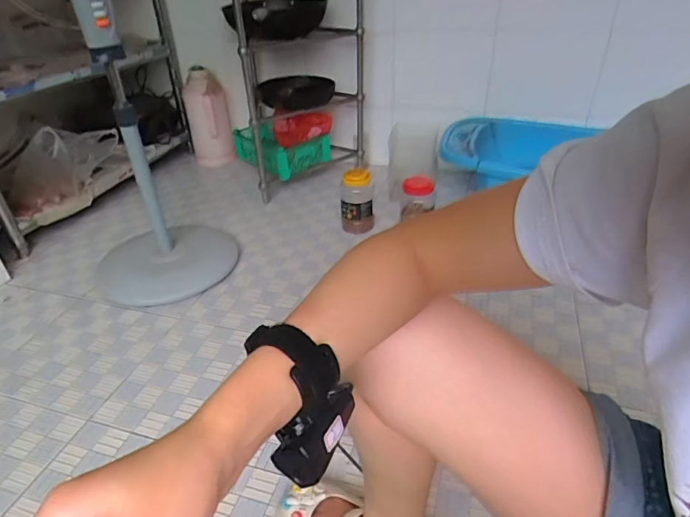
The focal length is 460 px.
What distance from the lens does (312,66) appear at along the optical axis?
1.817 metres

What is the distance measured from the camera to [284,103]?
63.77 inches

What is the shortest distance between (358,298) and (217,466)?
0.451 feet

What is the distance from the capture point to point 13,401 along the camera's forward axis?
3.011 feet

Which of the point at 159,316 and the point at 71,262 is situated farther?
the point at 71,262

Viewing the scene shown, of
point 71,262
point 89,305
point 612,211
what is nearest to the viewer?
point 612,211

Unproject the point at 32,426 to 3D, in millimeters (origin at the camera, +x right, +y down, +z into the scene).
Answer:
(-594, 319, 869)

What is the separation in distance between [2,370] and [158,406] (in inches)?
15.18

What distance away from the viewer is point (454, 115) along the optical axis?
1.972 m

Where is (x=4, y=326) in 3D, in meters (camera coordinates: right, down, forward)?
(-0.791, 0.157, 1.064)

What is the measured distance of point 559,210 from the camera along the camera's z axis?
0.827ft

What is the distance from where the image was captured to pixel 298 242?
1432 mm

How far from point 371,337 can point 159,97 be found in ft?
6.819

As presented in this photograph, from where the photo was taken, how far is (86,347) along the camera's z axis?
1064 mm

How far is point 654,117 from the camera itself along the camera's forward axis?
212 mm

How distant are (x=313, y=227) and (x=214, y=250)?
1.086 ft

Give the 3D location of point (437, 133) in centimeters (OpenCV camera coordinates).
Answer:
(40.4, -54.5, 199.4)

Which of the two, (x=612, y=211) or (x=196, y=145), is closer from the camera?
(x=612, y=211)

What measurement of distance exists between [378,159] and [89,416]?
145.4 cm

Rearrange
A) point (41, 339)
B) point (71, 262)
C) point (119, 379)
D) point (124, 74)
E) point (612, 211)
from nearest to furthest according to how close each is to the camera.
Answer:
point (612, 211) → point (119, 379) → point (41, 339) → point (71, 262) → point (124, 74)

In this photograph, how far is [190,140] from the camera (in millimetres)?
2129

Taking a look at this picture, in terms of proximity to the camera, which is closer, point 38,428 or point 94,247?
point 38,428

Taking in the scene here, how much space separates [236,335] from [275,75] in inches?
44.04
